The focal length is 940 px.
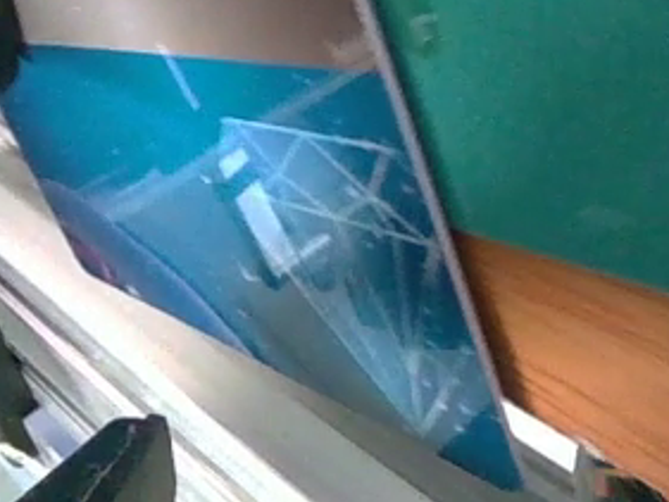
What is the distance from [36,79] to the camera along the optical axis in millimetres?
110

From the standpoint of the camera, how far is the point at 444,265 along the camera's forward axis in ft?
0.219

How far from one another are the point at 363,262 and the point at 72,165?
0.055 m

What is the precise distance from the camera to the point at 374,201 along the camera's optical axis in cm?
6.9

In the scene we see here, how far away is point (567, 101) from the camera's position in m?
0.050

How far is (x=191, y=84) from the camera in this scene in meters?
0.080

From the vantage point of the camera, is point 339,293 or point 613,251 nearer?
point 613,251

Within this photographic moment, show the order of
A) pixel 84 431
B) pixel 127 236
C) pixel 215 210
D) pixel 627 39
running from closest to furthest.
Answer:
pixel 627 39 → pixel 215 210 → pixel 127 236 → pixel 84 431

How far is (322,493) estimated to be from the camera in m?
0.120

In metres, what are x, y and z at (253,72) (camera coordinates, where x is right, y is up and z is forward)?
(-0.006, 0.014, 0.072)

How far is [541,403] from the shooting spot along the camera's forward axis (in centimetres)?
7.0

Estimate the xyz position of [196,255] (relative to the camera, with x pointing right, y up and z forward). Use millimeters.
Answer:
(-15, 0, 102)

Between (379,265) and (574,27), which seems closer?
(574,27)

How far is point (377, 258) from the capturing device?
0.074m

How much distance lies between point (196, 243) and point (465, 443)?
1.44 inches

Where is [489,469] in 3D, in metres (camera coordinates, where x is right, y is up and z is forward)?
(0.013, -0.018, 0.079)

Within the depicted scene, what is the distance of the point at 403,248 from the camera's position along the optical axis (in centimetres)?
7.0

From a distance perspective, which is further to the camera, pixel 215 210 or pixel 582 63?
pixel 215 210

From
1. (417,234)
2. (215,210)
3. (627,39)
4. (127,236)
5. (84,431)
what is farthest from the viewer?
(84,431)

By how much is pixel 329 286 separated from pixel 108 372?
0.293 ft

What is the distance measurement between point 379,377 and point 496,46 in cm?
4.0

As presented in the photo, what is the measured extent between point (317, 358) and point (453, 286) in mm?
29

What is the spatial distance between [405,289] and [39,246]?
11.0cm
